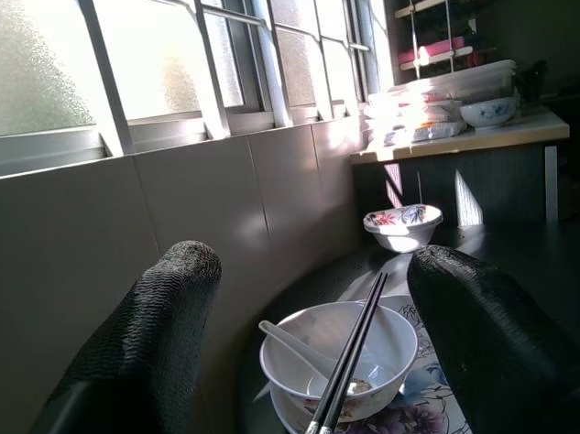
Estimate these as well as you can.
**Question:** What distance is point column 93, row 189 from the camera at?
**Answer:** Roughly 13.1 in.

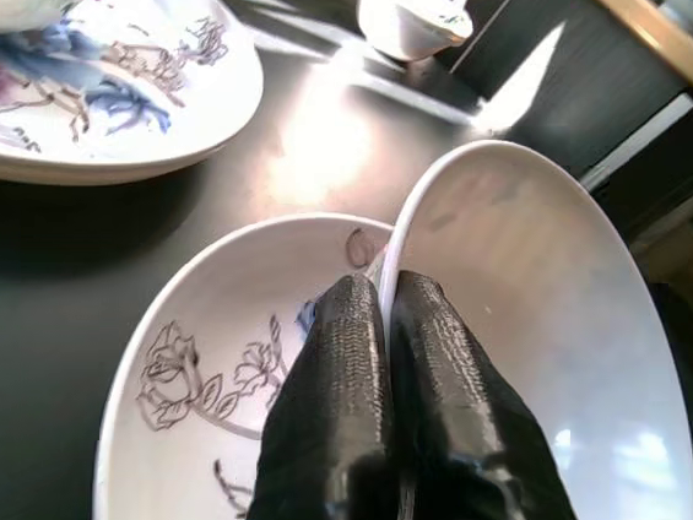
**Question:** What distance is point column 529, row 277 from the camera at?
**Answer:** Roughly 6.7 in.

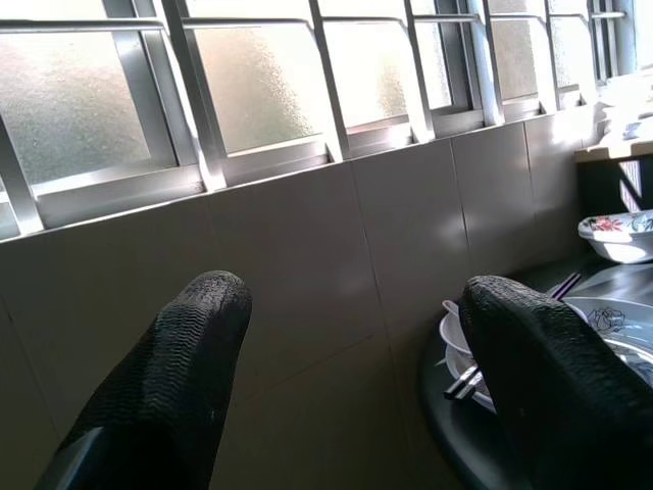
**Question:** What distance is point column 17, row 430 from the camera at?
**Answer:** Roughly 14.0 in.

